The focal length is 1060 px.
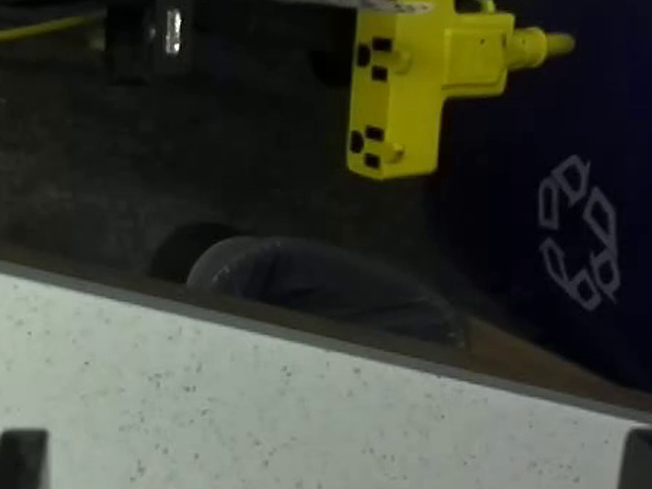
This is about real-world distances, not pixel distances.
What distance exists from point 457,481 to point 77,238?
829mm

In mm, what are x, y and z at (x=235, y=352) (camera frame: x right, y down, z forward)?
(-33, 40, 389)

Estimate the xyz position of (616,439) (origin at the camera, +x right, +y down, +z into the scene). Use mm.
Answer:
(115, 80, 452)

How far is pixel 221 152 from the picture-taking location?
4.009 feet

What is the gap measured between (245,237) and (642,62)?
1.571 ft

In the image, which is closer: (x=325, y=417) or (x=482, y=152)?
(x=325, y=417)

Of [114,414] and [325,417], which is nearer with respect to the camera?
[114,414]

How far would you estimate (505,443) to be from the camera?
0.43m

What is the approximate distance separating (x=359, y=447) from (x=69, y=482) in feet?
0.37

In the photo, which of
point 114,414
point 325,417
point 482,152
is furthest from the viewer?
point 482,152

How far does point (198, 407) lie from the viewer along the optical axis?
0.39m

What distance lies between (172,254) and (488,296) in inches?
14.46

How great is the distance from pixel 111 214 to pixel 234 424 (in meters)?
0.83

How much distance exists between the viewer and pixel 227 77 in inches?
47.64

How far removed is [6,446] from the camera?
14.1 cm

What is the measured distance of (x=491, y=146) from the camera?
1155 mm

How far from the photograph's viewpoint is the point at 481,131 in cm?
117.8

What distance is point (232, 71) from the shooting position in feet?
3.97

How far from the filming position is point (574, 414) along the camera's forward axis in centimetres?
44.2

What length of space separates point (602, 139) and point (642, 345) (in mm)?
178

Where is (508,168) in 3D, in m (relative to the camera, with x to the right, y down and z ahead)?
(0.176, -0.074, 1.121)

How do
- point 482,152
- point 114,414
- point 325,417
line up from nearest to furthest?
point 114,414 → point 325,417 → point 482,152
